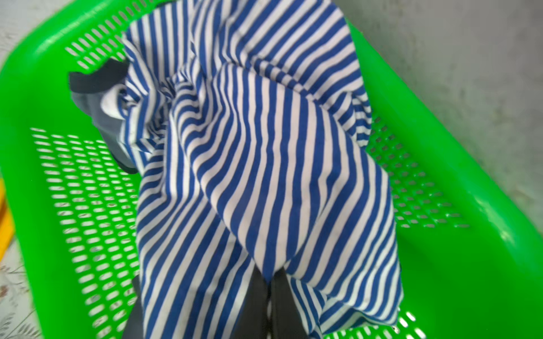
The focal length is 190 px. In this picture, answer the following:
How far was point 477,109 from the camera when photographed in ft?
0.33

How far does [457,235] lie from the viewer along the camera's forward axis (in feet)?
0.39

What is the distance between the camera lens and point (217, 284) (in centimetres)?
9.6

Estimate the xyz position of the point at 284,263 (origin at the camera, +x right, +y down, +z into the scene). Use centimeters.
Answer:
(0.7, 4.1, 8.5)

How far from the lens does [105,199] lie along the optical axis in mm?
182

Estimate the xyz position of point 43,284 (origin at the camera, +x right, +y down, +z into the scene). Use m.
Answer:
(-0.144, 0.070, 0.121)

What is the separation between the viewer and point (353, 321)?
122 mm

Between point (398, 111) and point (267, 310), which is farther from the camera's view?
point (398, 111)

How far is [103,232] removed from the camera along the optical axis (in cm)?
16.4

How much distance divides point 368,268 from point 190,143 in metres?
0.12

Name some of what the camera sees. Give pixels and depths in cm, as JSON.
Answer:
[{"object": "green basket", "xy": [470, 211], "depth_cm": 10.8}]

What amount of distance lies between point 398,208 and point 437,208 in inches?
1.11

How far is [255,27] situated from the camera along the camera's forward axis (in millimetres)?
126

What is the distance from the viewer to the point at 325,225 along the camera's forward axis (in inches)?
3.96

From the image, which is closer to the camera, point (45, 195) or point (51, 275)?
point (51, 275)

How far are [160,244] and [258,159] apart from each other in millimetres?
72

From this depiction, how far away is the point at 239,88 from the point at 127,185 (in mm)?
171
